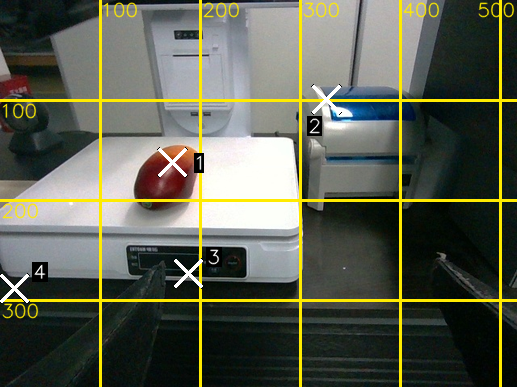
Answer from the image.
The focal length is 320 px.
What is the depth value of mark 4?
38.8 cm

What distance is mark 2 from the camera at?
49.9 cm

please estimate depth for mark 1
36.4 cm

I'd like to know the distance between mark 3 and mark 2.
32.8 cm

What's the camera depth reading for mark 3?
35.8 cm

